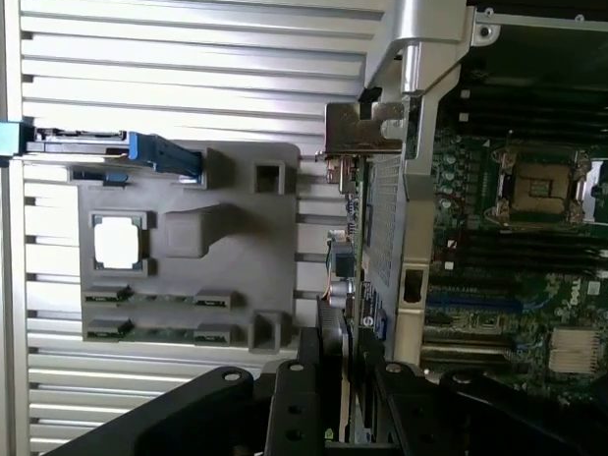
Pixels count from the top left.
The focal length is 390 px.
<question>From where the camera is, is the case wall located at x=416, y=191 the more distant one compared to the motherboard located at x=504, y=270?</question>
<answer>No.</answer>
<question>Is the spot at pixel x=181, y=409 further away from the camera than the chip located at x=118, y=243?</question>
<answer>No.</answer>
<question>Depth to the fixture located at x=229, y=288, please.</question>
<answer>Roughly 0.392 m.</answer>
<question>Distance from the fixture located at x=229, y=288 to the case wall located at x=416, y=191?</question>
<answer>Roughly 0.235 m.</answer>
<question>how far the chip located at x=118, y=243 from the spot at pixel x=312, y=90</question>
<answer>Roughly 0.240 m.</answer>
